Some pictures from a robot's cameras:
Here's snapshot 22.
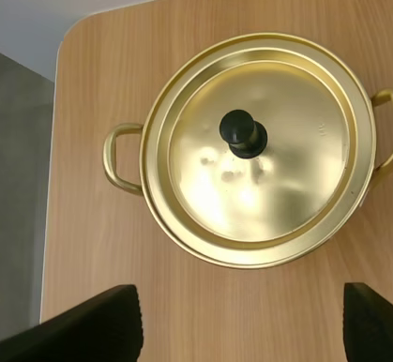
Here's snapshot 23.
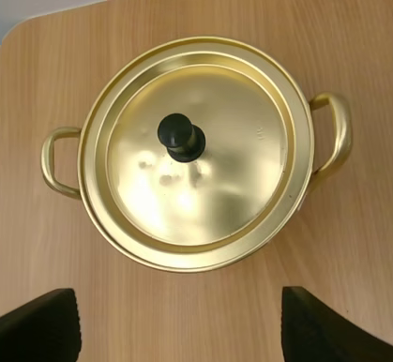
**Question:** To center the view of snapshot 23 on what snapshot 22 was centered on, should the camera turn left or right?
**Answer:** Left

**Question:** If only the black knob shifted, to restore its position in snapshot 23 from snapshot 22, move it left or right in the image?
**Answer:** Left

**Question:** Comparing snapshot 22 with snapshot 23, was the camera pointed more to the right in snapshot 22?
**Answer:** No

